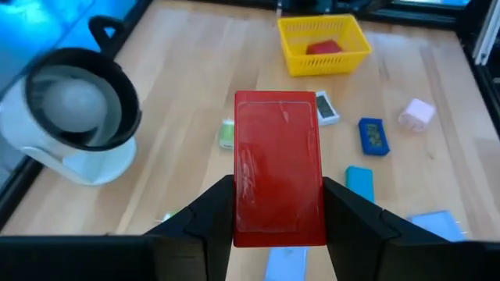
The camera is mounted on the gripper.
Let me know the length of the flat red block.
5.9cm

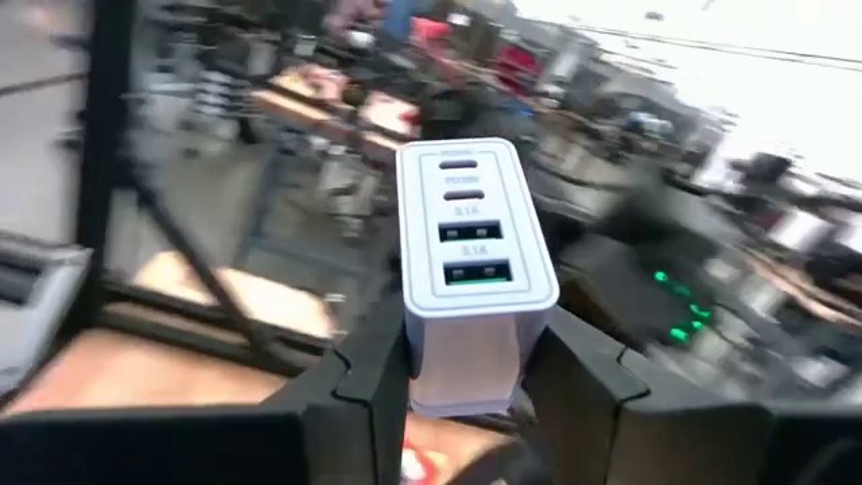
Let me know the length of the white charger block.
6.8cm

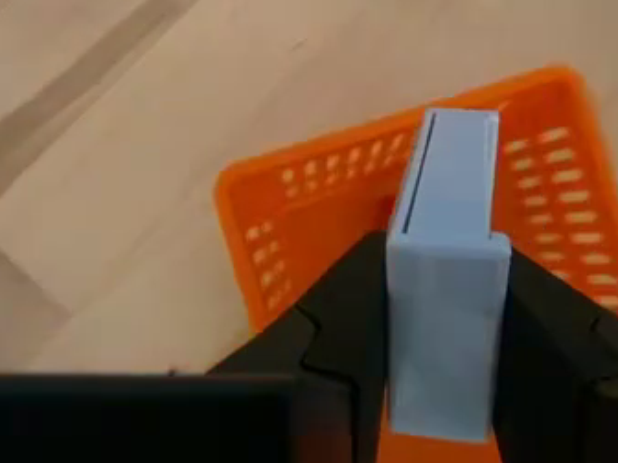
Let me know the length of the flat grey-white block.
5.7cm

